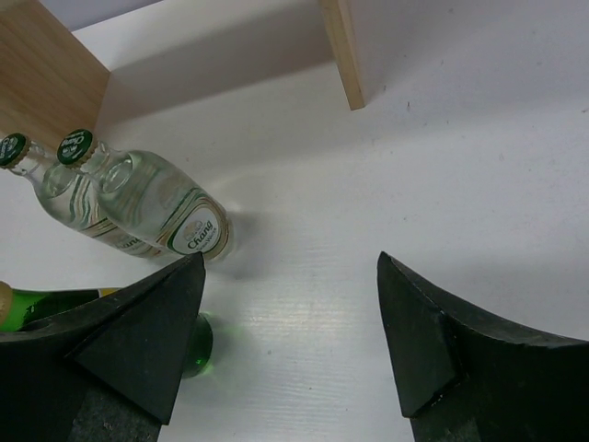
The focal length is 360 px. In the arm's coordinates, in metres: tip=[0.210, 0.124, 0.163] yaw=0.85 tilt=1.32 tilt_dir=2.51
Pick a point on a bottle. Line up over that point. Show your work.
Bottle: at (148, 197)
Going straight down, the gripper lands at: (364, 323)
Error right in the image ≈ -0.133 m
Error up in the image ≈ 0.079 m
Image right, in the arm's axes = (cos(yaw), sin(yaw)) = (cos(0.85), sin(0.85)) = (0.660, 0.751)
Image up, in the arm's axes = (-sin(yaw), cos(yaw)) = (-0.751, 0.660)
Move = error right × image right + error up × image up = -0.133 × (0.660, 0.751) + 0.079 × (-0.751, 0.660) = (-0.147, -0.048) m
Goal = tip + move = (0.210, 0.124) + (-0.147, -0.048) = (0.063, 0.076) m
Length of the move = √((-0.147)² + (-0.048)²) = 0.155 m
Lined up before the move (within 0.02 m)? 0.155 ≥ 0.02, so no
